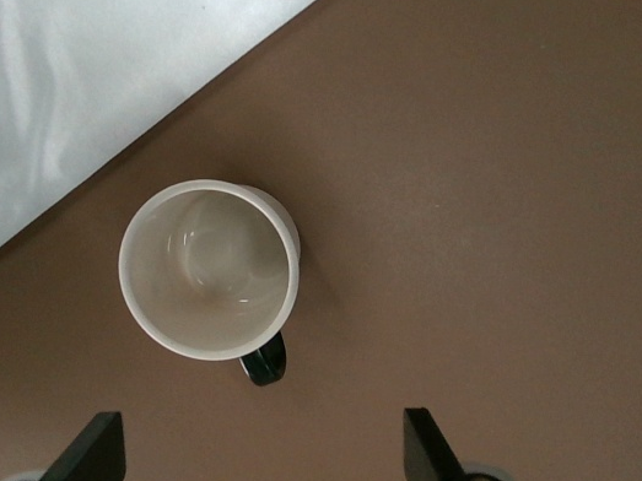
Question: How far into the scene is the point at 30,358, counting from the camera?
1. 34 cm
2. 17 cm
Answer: 1.

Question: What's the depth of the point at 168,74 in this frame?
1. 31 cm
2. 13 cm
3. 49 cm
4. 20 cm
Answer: 1.

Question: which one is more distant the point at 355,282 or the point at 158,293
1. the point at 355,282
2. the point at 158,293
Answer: 1.

